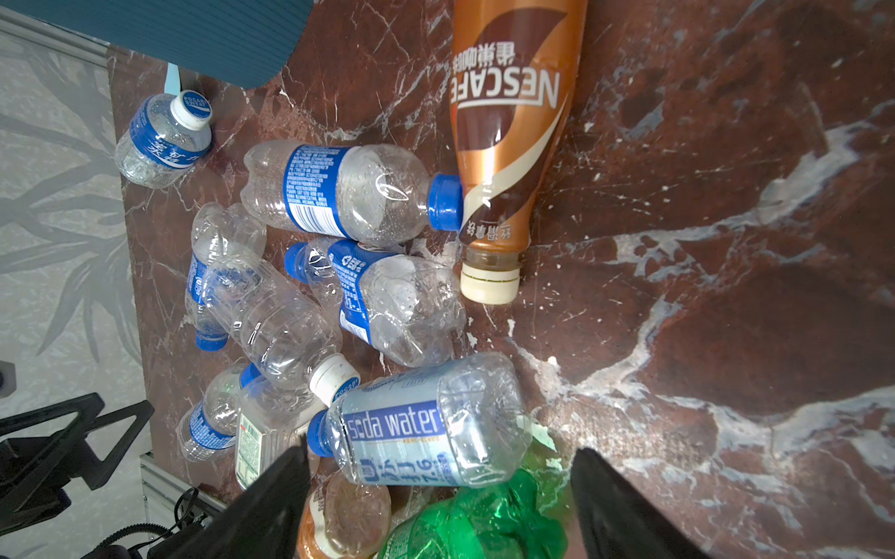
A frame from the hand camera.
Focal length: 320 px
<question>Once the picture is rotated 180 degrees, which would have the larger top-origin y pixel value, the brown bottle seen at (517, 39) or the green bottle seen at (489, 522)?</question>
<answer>The brown bottle</answer>
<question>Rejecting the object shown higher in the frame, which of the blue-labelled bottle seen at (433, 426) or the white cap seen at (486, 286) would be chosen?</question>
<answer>The blue-labelled bottle</answer>
